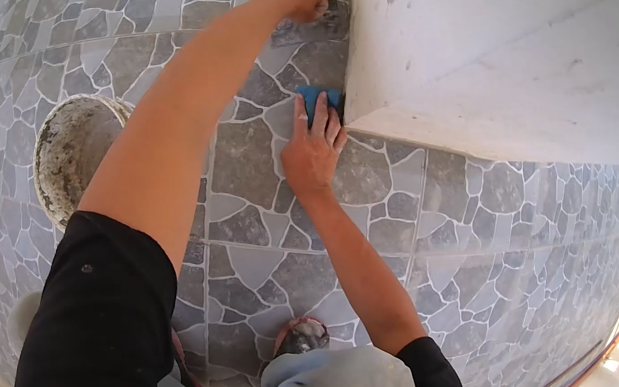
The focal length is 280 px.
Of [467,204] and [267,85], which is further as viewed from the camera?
[467,204]

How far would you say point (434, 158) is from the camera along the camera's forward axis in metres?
0.519

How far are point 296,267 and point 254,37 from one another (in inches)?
15.69

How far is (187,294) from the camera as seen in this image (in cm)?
49.9

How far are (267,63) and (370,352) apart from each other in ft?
1.546

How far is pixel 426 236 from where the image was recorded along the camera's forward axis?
53.4 cm

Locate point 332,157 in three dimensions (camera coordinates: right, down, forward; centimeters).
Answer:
(3.8, -5.9, 46.1)

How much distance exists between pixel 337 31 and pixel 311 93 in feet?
0.488

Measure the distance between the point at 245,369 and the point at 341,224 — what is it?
0.414 metres

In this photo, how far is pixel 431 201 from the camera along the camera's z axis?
527mm

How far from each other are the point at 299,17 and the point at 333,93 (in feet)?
0.478

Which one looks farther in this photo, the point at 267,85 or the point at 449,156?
the point at 449,156

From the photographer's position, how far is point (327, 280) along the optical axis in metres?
0.520

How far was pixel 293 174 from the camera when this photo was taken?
44.3 cm

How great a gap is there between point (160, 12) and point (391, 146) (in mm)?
537

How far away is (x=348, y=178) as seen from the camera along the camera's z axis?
1.650ft

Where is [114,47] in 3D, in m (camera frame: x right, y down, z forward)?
(-0.405, -0.304, 0.421)

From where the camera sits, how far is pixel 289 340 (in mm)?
491

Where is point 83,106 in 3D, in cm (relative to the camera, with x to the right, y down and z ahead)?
(-33.7, -12.6, 30.2)

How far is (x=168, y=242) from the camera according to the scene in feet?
0.504
